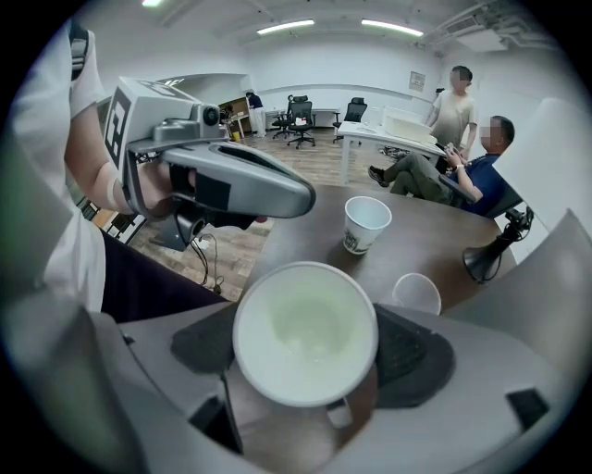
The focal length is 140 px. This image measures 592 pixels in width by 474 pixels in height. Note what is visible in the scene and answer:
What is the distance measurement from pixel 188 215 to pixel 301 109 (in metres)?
3.785

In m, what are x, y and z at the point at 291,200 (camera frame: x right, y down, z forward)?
(-0.007, -0.023, 0.086)

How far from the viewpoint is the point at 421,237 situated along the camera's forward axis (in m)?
0.264

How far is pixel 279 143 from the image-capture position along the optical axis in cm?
313.9

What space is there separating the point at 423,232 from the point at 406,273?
132 mm

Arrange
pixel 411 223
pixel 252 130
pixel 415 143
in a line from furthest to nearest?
1. pixel 252 130
2. pixel 415 143
3. pixel 411 223

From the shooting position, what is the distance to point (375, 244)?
26.5 centimetres

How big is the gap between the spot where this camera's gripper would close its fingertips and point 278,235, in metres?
0.204

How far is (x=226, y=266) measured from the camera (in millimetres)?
1087

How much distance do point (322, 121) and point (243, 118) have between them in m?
2.875

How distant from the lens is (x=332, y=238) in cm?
28.4

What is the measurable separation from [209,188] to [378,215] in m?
0.242

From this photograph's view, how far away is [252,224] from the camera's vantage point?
53.36 inches

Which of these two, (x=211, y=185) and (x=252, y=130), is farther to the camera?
(x=252, y=130)

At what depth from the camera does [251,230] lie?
1.311 metres

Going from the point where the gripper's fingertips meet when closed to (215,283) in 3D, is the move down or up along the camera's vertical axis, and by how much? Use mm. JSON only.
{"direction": "down", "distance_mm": 335}

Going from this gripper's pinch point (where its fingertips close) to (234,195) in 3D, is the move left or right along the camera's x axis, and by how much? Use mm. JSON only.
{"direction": "left", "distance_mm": 35}

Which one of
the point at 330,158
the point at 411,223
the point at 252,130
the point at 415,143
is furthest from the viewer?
the point at 252,130

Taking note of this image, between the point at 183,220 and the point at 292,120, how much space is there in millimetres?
3775

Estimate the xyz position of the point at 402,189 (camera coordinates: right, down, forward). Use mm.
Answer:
(791, -371, 931)

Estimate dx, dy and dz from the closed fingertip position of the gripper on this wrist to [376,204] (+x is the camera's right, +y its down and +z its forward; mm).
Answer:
(134, -109, 116)

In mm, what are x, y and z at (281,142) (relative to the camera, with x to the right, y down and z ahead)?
(-541, -2433, 3176)

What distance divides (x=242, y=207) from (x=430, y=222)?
0.425 m

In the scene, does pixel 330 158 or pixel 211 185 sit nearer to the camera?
pixel 211 185

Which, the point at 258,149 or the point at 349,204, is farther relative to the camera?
the point at 258,149

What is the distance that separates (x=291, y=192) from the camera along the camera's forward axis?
8.3 centimetres

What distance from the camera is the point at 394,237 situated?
0.889ft
